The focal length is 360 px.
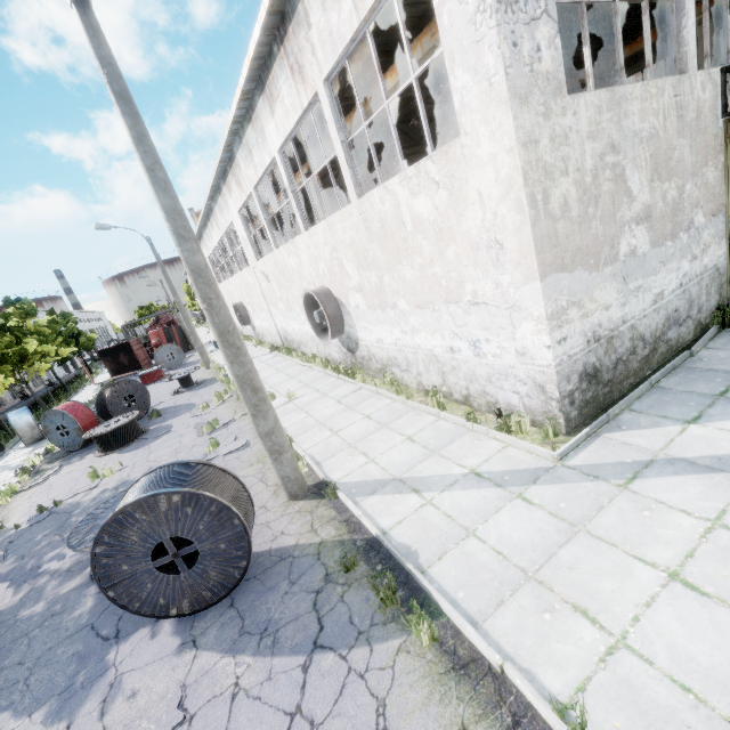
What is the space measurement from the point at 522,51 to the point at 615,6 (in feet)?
9.09

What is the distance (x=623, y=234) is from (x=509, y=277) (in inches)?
96.5

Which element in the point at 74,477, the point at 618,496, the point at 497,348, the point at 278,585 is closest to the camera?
the point at 618,496

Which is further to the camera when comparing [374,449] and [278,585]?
[374,449]

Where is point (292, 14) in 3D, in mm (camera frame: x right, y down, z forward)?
(-1659, -8033, 8359)

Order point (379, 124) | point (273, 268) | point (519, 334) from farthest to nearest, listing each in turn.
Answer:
point (379, 124) → point (273, 268) → point (519, 334)

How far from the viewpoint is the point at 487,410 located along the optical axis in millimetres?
8219

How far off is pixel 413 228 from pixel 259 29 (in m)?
6.59

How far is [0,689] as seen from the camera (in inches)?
209

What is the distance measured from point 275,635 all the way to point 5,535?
10.5 meters

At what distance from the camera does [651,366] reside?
7707mm

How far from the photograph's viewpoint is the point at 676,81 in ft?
22.5

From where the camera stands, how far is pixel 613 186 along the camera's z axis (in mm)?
6348

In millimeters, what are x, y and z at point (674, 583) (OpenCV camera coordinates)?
(3274, 2310, 3859)

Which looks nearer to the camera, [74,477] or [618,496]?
[618,496]

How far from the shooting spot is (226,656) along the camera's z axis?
468 centimetres

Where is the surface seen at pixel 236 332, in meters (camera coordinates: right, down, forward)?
(-2.31, -0.58, 6.57)

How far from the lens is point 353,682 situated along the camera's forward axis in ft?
12.9

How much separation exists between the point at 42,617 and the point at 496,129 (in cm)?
1109

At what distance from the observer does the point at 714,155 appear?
785 cm

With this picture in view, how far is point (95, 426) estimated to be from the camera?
53.0ft

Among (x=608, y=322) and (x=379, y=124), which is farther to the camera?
(x=379, y=124)

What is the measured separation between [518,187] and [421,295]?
3.43m
